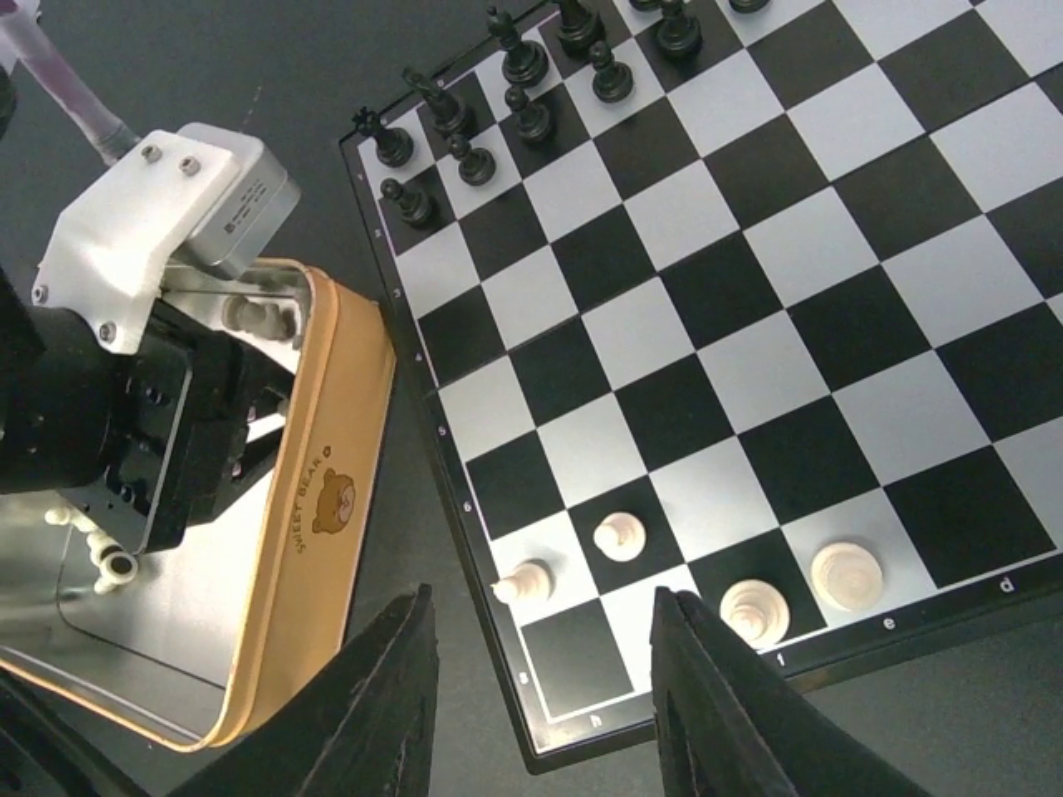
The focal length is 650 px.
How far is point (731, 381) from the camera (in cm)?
21.5
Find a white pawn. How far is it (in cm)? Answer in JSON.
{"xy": [622, 532], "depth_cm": 21.1}
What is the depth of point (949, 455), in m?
0.188
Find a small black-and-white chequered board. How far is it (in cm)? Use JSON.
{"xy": [748, 314], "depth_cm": 21.7}
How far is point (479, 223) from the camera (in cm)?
26.6
